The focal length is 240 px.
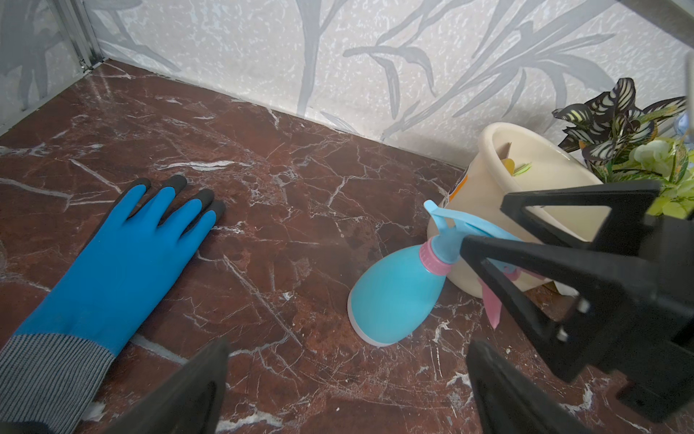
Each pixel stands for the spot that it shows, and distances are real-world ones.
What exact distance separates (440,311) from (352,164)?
0.949 ft

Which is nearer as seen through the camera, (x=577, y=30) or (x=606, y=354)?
(x=606, y=354)

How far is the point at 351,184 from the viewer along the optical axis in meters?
0.45

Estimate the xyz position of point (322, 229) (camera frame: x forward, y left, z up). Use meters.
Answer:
(0.372, 0.034, -0.020)

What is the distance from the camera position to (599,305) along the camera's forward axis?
105 millimetres

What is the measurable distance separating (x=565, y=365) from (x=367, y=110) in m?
0.52

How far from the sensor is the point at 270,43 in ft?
1.48

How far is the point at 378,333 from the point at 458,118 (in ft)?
1.64

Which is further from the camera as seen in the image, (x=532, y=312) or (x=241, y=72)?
(x=241, y=72)

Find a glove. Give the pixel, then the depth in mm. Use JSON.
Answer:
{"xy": [123, 262], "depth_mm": 240}

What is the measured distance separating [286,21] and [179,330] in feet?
1.54

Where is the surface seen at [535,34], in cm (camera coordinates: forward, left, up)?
(44.8, -35.1, 31.2)

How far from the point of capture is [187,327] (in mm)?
247

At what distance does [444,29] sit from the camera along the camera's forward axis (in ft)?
1.44

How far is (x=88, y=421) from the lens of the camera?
192 millimetres

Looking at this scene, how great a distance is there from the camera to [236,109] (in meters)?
0.46

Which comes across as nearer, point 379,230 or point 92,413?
point 92,413

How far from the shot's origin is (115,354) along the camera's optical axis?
201mm
